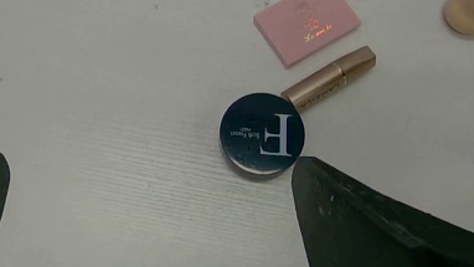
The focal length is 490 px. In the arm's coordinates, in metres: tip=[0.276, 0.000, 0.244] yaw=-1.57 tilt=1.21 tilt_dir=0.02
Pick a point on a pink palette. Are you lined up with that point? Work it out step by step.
Pink palette: pixel (309, 20)
Spot straight below the gripper: (172, 228)
Gap right in the picture ≈ 0.114 m
Gap up in the picture ≈ 0.167 m
Picture right, in the arm's axes = (cos(yaw), sin(yaw)) = (cos(-1.57), sin(-1.57)) = (0.001, -1.000)
Picture up, in the arm's axes = (-sin(yaw), cos(yaw)) = (1.000, 0.001)
Move = gap right · picture right + gap up · picture up = 0.114 · (0.001, -1.000) + 0.167 · (1.000, 0.001) = (0.167, -0.114) m
Target = tip + move = (0.276, 0.000) + (0.167, -0.114) = (0.443, -0.114) m
Distance to move = √(0.167² + (-0.114)²) = 0.202 m
Lined up (within 0.02 m)? 0.202 ≥ 0.02, so no
